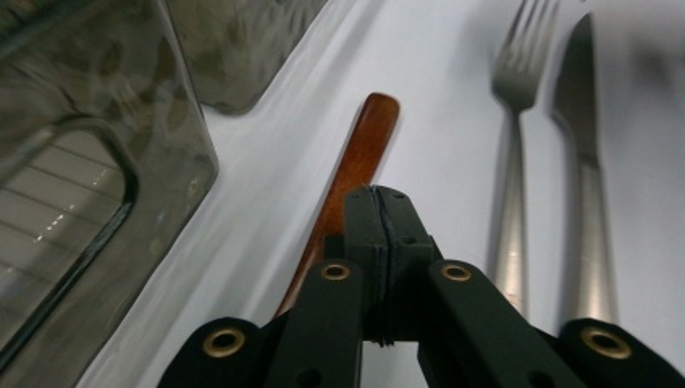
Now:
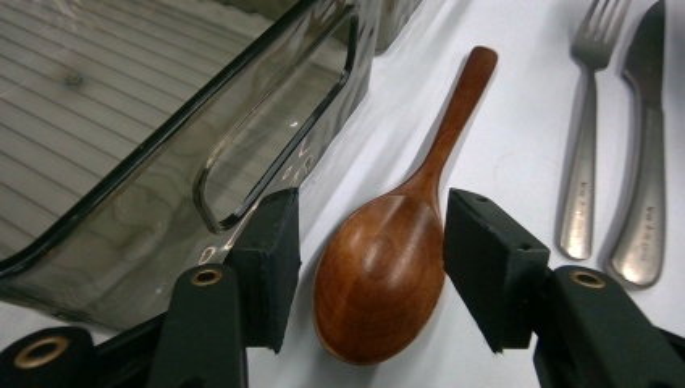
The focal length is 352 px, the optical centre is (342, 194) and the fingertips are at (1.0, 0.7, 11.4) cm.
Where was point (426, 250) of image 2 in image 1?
out of view
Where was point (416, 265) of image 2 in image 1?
out of view
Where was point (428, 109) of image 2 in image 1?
[306, 195]
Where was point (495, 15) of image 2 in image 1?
[399, 43]
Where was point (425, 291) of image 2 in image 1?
out of view
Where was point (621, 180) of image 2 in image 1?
[559, 276]
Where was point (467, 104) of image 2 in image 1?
[355, 186]
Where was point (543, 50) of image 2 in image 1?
[457, 89]
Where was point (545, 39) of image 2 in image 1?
[460, 72]
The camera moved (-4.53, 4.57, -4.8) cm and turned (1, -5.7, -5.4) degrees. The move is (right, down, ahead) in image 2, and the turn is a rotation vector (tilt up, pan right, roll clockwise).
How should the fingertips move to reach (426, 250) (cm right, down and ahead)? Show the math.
In image 1: out of view, so can't triangulate
Depth ~ 11.3 cm
Right of the camera = (x - centre x) * depth / focal length = (426 - 342) * 11.3 / 352 = 2.7 cm
Down from the camera = (y - centre y) * depth / focal length = (250 - 194) * 11.3 / 352 = 1.8 cm
From the fingertips = (right, down, depth) - fingertips = (2.7, 1.8, 11.3) - (1.0, 0.7, 11.4) = (1.7, 1.1, -0.1) cm
Between the fingers? maybe
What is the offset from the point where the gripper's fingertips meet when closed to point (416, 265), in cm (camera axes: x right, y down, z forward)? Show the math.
In image 1: out of view, so can't triangulate
Depth ~ 10.7 cm
Right of the camera = (x - centre x) * depth / focal length = (416 - 342) * 10.7 / 352 = 2.2 cm
Down from the camera = (y - centre y) * depth / focal length = (265 - 194) * 10.7 / 352 = 2.2 cm
From the fingertips = (right, down, depth) - fingertips = (2.2, 2.2, 10.7) - (1.0, 0.7, 11.4) = (1.2, 1.5, -0.7) cm
Between the fingers? maybe
